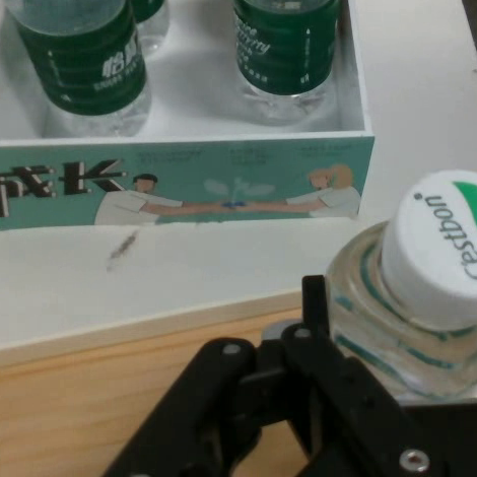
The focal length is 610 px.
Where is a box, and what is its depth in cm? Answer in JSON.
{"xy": [210, 152], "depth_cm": 30.7}
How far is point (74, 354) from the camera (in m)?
0.320
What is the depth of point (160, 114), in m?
0.398
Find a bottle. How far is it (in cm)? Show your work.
Location: (76, 32)
Edges: (36, 69), (138, 45)
Apparent size = √((138 − 36)² + (69 − 45)²) = 105 px
Physical size ≈ 5.5 cm
Depth = focal length × physical size ÷ apparent size = 610 × 5.5 ÷ 105 = 32.0 cm
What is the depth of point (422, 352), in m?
0.157
